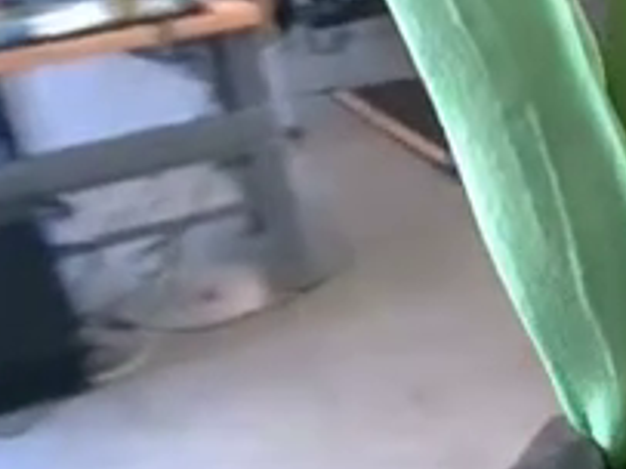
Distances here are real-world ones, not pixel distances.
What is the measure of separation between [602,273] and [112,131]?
335.5 cm

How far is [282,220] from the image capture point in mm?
3505

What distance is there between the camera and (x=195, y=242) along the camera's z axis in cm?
366.2

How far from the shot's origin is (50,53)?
9.283 ft

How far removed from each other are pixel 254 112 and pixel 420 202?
854mm

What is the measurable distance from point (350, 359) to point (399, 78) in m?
2.985

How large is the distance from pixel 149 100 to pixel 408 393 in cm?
138.8

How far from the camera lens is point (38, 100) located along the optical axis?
10.846 ft

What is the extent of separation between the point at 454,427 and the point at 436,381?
9.54 inches

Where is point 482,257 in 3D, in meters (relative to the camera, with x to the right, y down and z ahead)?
(0.560, 0.075, 3.257)

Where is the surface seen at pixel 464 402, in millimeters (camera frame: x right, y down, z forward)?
(376, 417, 2453)

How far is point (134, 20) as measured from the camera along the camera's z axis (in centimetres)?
296.7

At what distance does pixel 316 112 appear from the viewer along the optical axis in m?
5.279

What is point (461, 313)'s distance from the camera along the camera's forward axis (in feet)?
9.594

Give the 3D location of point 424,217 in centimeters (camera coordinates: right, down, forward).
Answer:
(41.6, -6.2, 369.6)

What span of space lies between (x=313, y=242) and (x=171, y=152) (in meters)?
0.684

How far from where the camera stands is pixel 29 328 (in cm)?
293.8

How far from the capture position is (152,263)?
3615 mm
